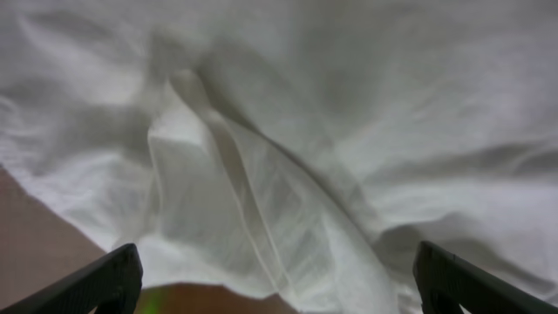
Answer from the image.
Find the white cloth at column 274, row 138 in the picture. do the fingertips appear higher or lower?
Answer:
lower
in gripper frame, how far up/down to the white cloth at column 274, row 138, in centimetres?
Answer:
2.8 cm up
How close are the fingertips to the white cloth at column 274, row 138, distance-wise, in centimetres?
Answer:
approx. 4.7 cm
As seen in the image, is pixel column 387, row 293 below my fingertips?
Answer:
yes
